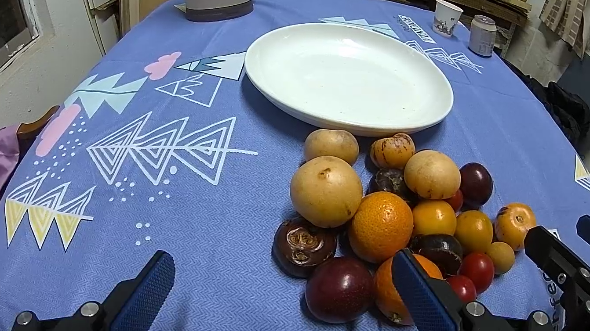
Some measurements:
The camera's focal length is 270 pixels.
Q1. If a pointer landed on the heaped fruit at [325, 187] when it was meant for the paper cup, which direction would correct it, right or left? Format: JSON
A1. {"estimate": "right"}

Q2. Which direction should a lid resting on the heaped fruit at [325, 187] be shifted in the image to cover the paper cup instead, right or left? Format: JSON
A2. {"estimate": "right"}

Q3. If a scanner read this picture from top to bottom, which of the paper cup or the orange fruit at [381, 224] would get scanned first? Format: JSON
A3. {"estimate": "the paper cup"}

